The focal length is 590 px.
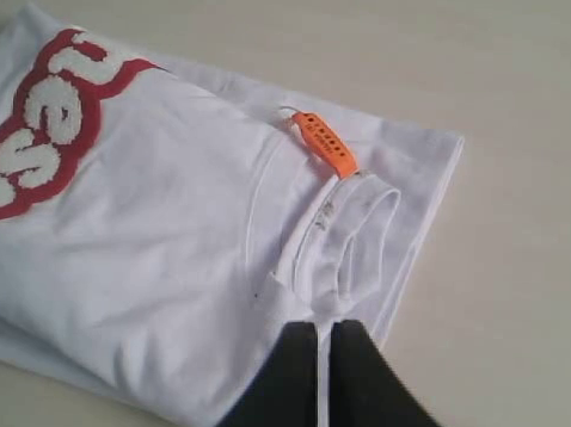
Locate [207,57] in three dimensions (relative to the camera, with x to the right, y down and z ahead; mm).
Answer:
(-58, -116, 441)

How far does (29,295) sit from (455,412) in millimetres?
228

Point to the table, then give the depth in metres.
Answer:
[562,296], 0.316 metres

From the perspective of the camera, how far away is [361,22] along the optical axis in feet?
1.445

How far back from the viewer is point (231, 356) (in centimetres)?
30.8

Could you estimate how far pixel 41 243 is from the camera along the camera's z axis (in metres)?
0.338

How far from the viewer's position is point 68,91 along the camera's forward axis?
390 mm

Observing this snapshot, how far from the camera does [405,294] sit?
1.076ft

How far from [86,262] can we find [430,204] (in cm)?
19.8

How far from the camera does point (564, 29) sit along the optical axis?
1.351 ft

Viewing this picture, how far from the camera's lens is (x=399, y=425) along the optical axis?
0.258ft

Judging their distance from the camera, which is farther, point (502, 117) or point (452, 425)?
point (502, 117)

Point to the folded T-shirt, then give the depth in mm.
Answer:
(155, 226), 347 mm

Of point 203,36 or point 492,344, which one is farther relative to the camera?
point 203,36

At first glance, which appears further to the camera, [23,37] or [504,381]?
[23,37]

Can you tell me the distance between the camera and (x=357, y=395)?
8.7cm

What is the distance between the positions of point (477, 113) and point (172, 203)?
20.5 cm

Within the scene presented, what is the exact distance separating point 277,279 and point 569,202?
0.589 ft

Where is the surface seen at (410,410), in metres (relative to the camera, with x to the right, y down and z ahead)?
(0.017, 0.028, 0.082)
